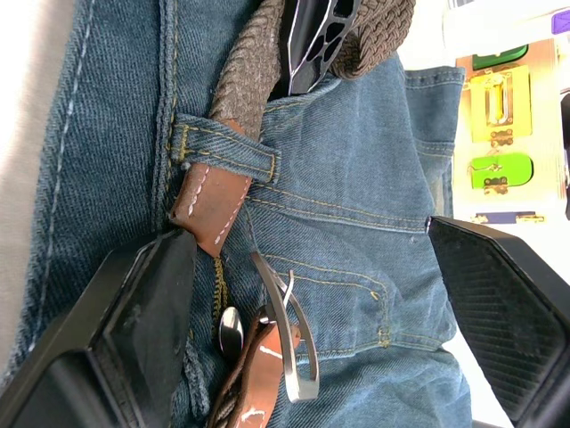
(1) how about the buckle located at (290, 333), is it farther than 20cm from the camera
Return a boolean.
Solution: false
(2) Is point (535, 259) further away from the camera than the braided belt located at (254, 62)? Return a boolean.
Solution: false
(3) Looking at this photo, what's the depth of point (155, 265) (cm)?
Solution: 7.0cm
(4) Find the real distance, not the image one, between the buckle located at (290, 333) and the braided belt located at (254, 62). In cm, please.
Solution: 9.0cm
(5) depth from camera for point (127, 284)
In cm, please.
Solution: 6.3cm
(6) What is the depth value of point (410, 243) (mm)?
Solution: 244mm
